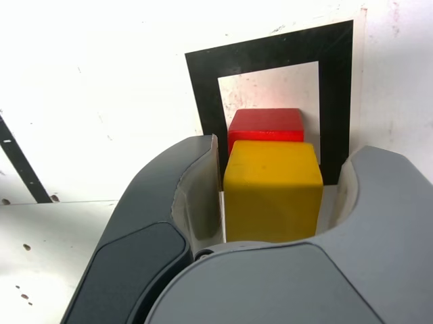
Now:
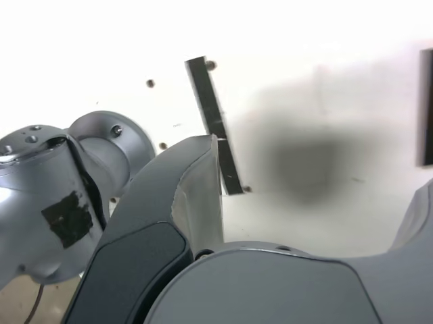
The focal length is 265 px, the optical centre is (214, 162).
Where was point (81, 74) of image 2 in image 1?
out of view
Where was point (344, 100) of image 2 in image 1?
[119, 106]
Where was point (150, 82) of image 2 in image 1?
out of view
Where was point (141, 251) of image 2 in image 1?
on the gripper
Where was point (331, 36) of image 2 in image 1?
[82, 27]
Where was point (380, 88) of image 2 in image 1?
[152, 95]
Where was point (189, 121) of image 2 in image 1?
out of view
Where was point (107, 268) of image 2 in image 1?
on the gripper
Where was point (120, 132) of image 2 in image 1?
out of view
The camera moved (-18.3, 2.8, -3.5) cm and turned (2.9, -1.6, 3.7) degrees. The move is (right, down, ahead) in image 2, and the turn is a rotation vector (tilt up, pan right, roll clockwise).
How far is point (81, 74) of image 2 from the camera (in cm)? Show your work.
Match in image 1: out of view, so can't triangulate
Estimated depth ≈ 26.8 cm
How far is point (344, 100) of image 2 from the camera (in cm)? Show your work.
Match in image 1: (119, 106)
Lens distortion: small
Corrected for the turn = (119, 106) rotated by (-2.9, 1.6, -3.7) degrees = (125, 126)
Disparity in x = 125 − 344 = -219 px
Pixels from centre = 125 − 214 = -89 px
Depth = (focal length × move right − pixels from centre × move ahead) / disparity = (265 × (-18.3) − (-89) × (-3.5)) / (-219) = (-4849.5 − 311.5) / (-219) = -5161 / (-219) = 23.6 cm
